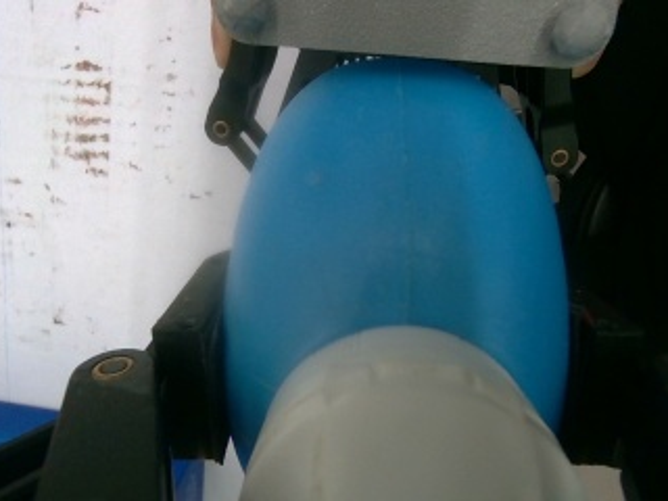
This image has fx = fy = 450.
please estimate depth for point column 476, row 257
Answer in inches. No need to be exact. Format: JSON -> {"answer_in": 3}
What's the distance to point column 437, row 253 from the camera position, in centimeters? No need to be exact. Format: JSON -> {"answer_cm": 7}
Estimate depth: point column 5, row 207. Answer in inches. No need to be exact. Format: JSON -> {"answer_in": 13}
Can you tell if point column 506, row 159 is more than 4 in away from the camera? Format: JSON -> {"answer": false}
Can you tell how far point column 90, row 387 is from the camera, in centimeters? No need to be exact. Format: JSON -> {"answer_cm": 7}
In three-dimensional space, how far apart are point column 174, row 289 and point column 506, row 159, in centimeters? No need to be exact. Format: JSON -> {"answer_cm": 30}
